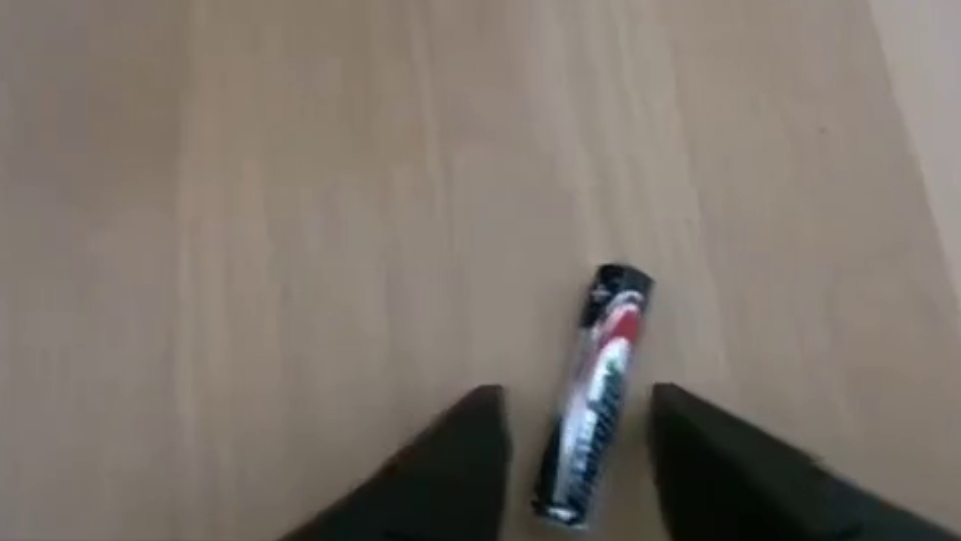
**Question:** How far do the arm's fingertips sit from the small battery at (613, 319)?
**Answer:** 0.7 in

